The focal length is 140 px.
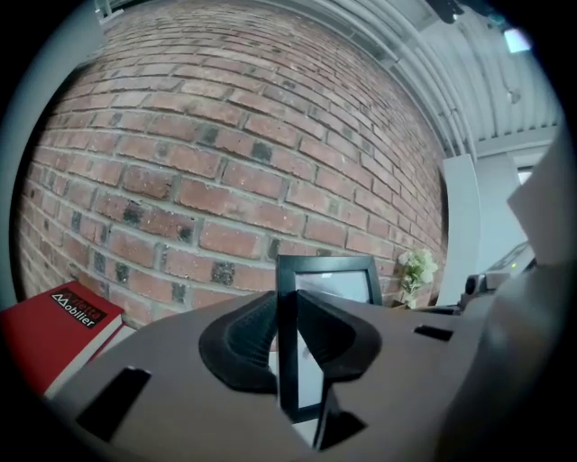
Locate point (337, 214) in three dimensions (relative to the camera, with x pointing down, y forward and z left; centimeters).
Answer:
(-3.0, 29.7, -11.7)

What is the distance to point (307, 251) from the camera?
27.0 cm

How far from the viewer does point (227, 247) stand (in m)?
0.216

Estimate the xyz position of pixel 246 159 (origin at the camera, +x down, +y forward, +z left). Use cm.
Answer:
(-12.4, 22.6, 7.2)

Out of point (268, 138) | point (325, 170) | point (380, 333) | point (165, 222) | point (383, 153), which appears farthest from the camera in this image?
point (383, 153)

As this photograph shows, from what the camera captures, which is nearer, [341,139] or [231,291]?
[231,291]

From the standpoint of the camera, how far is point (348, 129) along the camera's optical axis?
31.8 centimetres

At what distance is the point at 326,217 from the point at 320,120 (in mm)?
248

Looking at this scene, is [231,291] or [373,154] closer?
[231,291]

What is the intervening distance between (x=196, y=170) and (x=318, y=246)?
272mm

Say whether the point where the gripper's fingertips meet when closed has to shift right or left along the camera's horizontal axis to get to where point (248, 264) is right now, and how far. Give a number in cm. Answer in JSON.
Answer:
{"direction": "left", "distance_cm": 7.4}

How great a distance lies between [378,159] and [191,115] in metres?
0.510

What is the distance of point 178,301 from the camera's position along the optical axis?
0.596 feet

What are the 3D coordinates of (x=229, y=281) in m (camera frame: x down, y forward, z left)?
(0.094, 0.216, 0.098)

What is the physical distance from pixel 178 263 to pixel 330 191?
325 mm

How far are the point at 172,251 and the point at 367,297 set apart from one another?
285 mm

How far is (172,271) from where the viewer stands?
0.181 metres

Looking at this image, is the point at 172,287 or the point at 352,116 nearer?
the point at 172,287

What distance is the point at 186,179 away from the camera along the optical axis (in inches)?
7.49

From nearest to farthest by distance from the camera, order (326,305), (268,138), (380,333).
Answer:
(380,333)
(326,305)
(268,138)

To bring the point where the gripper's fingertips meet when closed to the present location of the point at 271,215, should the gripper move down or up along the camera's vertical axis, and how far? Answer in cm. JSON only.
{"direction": "up", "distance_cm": 7.6}

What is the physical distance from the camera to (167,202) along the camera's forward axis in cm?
18.0

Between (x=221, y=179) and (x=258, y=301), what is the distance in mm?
205

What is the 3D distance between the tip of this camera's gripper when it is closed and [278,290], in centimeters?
1.6

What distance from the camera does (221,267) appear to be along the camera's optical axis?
0.212 meters

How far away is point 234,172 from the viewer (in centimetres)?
22.0

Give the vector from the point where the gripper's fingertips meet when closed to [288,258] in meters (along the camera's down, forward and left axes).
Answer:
(-0.025, 0.014, 0.005)
